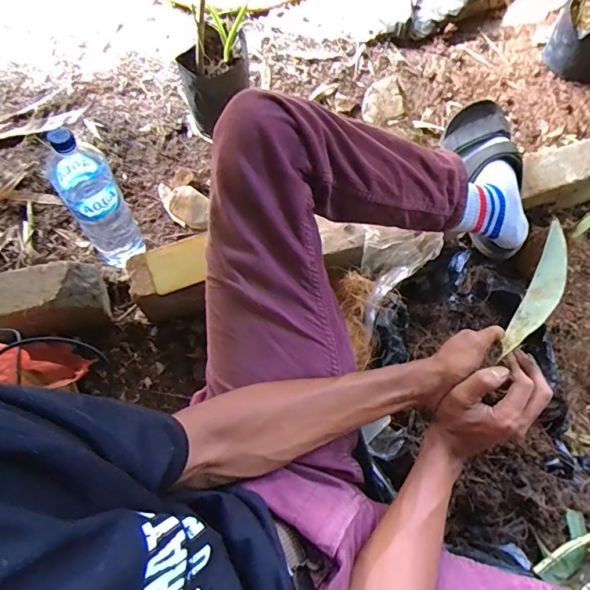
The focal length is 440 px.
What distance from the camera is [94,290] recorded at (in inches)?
28.45

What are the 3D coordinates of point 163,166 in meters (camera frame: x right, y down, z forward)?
(-0.297, -0.291, 0.987)

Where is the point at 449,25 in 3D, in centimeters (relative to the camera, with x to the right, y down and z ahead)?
(40.9, -71.1, 115.3)

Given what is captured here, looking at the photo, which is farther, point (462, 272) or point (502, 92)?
point (502, 92)

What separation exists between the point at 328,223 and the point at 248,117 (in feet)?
1.027

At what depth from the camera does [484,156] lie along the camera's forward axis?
72.5 centimetres

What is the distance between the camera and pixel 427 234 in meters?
0.699

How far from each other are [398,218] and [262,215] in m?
0.217

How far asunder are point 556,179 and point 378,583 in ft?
2.421

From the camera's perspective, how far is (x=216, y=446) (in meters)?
0.386

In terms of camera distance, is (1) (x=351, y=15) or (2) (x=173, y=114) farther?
(1) (x=351, y=15)

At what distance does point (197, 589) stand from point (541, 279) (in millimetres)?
419

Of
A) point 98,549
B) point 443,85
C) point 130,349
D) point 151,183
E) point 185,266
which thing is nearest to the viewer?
point 98,549

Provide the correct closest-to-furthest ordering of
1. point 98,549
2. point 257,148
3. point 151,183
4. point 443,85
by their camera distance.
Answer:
point 98,549 < point 257,148 < point 151,183 < point 443,85

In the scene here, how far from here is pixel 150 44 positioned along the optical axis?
1065mm

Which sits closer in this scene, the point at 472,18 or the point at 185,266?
the point at 185,266

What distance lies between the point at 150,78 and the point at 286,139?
793mm

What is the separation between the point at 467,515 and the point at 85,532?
0.643 meters

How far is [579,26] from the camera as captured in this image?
3.386 ft

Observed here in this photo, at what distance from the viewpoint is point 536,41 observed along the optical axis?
1.205 meters

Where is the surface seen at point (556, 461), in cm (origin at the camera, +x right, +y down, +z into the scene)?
(43.2, 27.6, 72.2)

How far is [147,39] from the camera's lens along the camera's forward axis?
1.061 m

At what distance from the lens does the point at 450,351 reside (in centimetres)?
47.8
